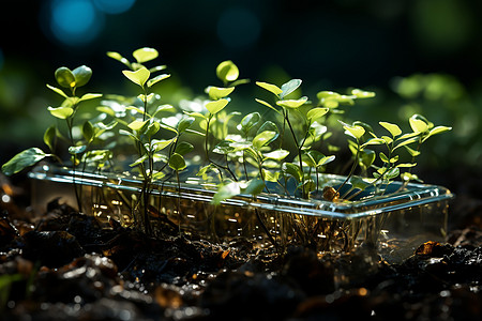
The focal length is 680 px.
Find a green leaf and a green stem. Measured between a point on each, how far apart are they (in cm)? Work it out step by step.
Green leaf: pixel (292, 103), depth ≈ 31.1 cm
Green stem: pixel (299, 151), depth ≈ 33.5 cm
Offset across the image ≈ 2.2 cm
Depth offset = 33.5 - 31.1 = 2.4 cm
Distance = √(offset across the image² + depth offset²) = √(2.2² + 2.4²) = 3.3 cm
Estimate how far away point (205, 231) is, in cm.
37.9
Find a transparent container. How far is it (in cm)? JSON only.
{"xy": [257, 213], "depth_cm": 34.8}
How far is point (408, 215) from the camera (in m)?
0.37
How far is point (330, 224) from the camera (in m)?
0.34
